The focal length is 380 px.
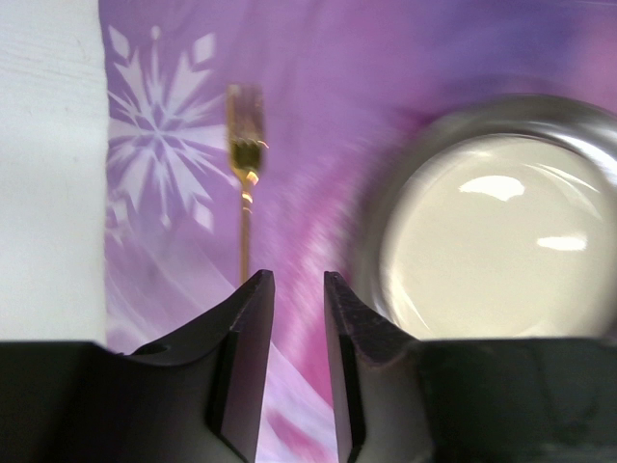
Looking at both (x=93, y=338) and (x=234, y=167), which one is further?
(x=93, y=338)

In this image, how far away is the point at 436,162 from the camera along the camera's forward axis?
25.4cm

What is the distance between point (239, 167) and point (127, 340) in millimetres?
151

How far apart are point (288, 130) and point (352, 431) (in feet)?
0.707

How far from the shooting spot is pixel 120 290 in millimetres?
265

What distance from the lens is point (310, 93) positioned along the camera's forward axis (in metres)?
0.249

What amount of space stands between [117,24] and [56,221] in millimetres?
137

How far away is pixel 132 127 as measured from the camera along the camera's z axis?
24.7 cm

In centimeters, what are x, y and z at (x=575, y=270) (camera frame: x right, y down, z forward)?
(20.0, 2.5, 28.4)

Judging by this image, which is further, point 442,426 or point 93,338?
point 93,338

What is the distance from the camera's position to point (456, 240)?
27.2 centimetres

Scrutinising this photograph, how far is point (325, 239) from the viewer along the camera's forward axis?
0.268 m

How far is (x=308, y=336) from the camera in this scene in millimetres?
283

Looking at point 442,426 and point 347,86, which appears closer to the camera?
point 442,426

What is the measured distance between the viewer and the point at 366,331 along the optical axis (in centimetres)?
8.6

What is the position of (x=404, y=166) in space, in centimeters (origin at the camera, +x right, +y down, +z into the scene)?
(6.1, -4.6, 24.8)

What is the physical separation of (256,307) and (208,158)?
0.560ft

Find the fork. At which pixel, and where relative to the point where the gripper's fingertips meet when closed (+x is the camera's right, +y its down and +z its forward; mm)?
(245,183), offset (-39, -53, 108)
